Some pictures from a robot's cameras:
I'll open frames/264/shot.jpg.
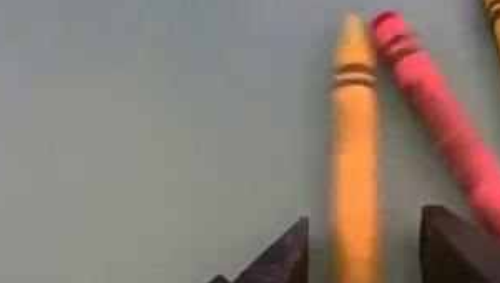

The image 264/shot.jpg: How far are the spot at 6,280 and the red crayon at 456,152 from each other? About 91 millimeters.
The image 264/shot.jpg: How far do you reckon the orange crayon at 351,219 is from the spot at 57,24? Straight line: 85 millimeters.
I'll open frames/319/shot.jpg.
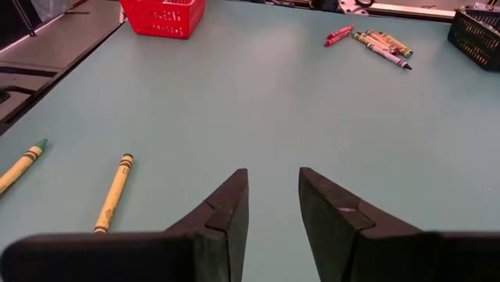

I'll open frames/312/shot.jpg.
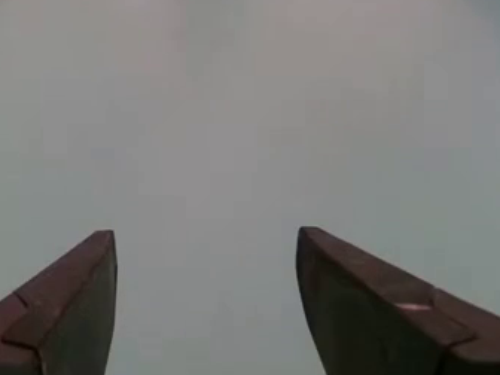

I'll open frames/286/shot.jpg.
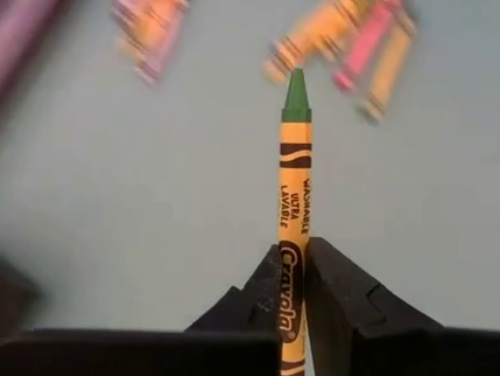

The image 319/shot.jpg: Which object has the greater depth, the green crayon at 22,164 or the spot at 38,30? The spot at 38,30, I'd say.
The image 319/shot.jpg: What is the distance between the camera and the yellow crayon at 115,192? It's 194 millimeters away.
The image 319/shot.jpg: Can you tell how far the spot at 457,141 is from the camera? 280 millimeters from the camera.
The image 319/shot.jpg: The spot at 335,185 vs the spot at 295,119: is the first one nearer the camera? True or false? True.
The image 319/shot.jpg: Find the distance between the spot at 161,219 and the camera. Estimated at 188 millimeters.
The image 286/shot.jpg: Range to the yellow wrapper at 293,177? 92 millimeters.
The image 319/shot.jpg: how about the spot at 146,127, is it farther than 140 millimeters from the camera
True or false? True.
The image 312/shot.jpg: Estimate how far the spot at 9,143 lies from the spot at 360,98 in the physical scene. Somewhere around 191 millimeters.
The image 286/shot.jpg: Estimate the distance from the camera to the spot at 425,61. About 266 millimeters from the camera.
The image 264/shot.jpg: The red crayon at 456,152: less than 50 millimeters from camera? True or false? False.
